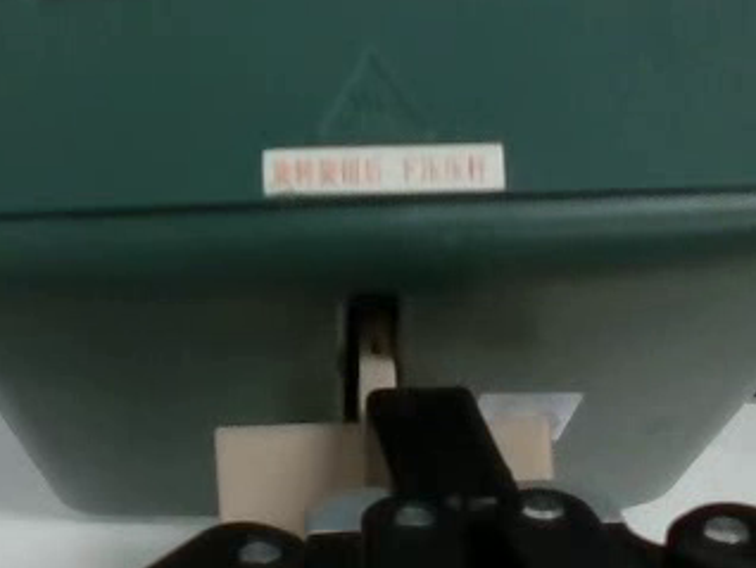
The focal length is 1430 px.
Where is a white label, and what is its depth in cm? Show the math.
Pixel: (431, 169)
Edge pixels: (264, 173), (504, 168)
Size in the image = sqrt((504 - 264)^2 + (173 - 168)^2) = 240 px
Actual size: about 3.0 cm
Distance = focal length * actual size / size in the image = 1430 * 3.0 / 240 = 17.9 cm
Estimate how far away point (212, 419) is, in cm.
24.4
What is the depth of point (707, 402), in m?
0.236
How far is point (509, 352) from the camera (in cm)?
21.0
